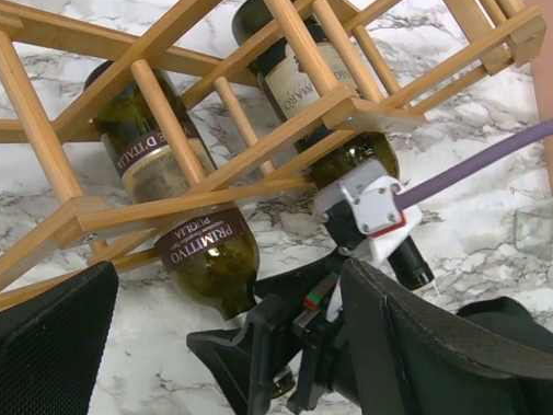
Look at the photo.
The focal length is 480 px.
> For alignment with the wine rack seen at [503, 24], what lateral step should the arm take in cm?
The horizontal offset in the image from the tool tip to the wine rack seen at [503, 24] is 17.3 cm to the right.
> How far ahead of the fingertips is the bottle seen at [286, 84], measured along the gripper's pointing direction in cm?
Measured along the approach axis, the fingertips are short of the bottle seen at [286, 84] by 25.8 cm.
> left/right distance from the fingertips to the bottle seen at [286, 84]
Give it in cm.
I need to move sideways to line up with the bottle seen at [286, 84], and the move is 4.0 cm to the right.
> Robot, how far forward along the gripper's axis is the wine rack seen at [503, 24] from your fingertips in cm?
The forward offset of the wine rack seen at [503, 24] from the gripper's fingertips along the approach axis is 20.6 cm.
